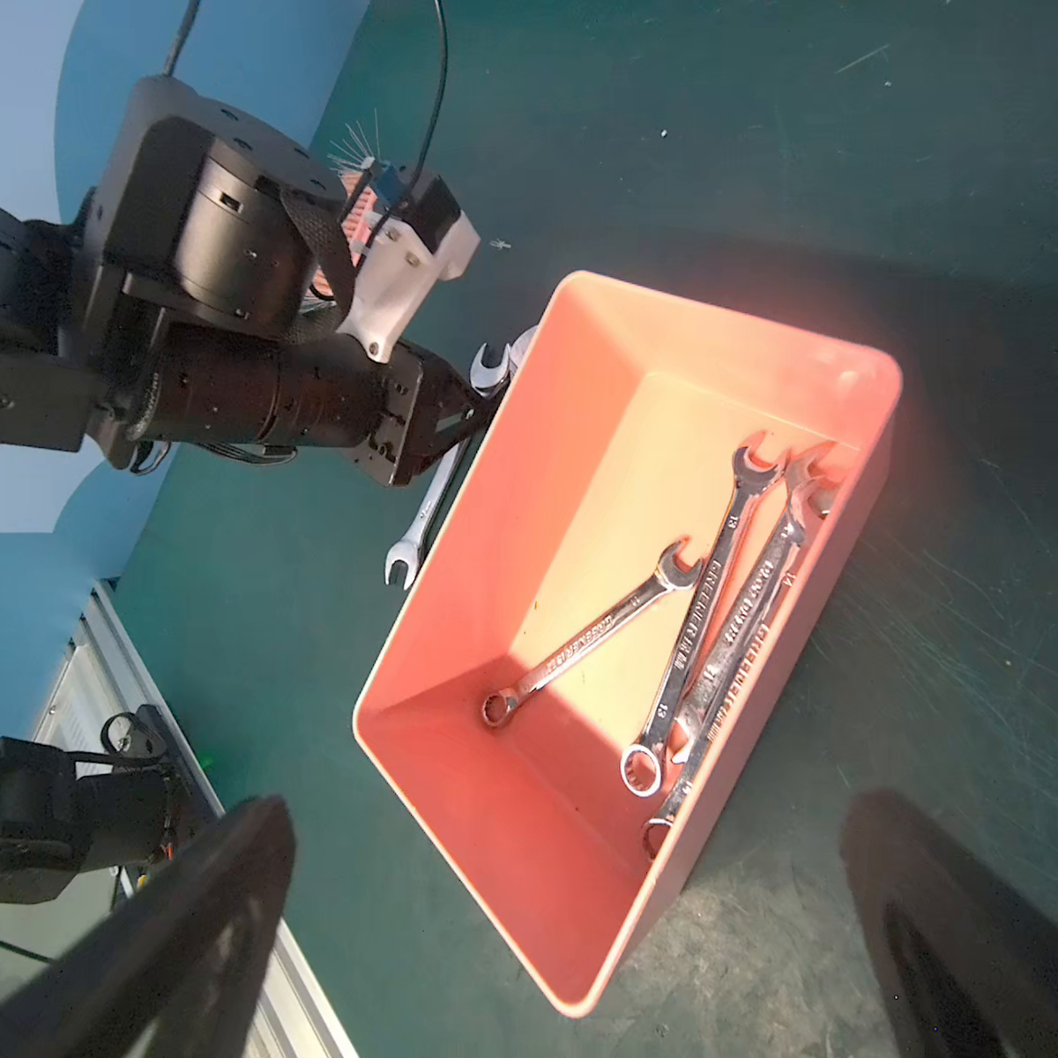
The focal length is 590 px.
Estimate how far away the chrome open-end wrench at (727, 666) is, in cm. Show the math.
Physical size ≈ 17.6 cm
Edges: (643, 845), (815, 481)
Apparent size = √((815 - 643)² + (845 - 481)²) = 403 px
Distance from the camera = focal length · physical size / apparent size = 590 · 17.6 / 403 = 25.8 cm
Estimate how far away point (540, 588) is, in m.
0.344
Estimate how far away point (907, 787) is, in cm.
23.1
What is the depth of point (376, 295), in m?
0.299
